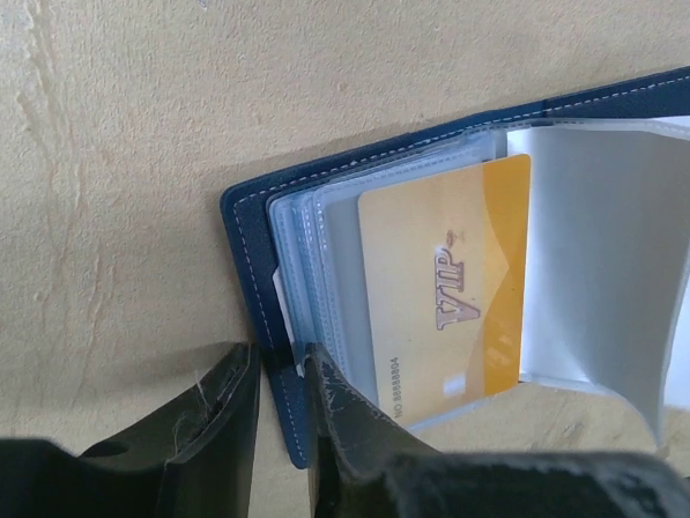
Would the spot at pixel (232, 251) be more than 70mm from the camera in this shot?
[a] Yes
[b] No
[a]
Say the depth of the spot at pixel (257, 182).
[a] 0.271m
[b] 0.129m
[b]
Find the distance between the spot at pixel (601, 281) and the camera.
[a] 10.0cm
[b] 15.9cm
[b]
